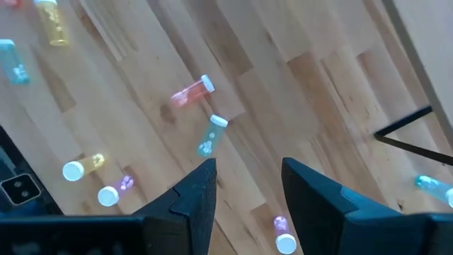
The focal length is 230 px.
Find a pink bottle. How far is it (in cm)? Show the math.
Position in the image: (200, 88)
Edge pixels: (172, 103), (211, 81)
Size in the image = √((211 - 172)² + (103 - 81)²) = 45 px
True size ≈ 7.0 cm
Distance from the camera = focal length · true size / size in the image = 230 · 7.0 / 45 = 35.8 cm
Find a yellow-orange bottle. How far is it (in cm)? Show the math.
Position in the image: (55, 32)
Edge pixels: (43, 25), (60, 18)
Size in the image = √((60 - 43)² + (25 - 18)²) = 18 px
True size ≈ 2.6 cm
Distance from the camera = focal length · true size / size in the image = 230 · 2.6 / 18 = 33.2 cm
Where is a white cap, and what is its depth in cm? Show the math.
Position in the image: (73, 167)
Edge pixels: (62, 171), (83, 171)
Size in the image = 83 - 62 = 21 px
True size ≈ 2.9 cm
Distance from the camera = focal length · true size / size in the image = 230 · 2.9 / 21 = 31.8 cm
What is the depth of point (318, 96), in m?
0.34
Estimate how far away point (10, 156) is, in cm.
37.8
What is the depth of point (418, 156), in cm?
35.1
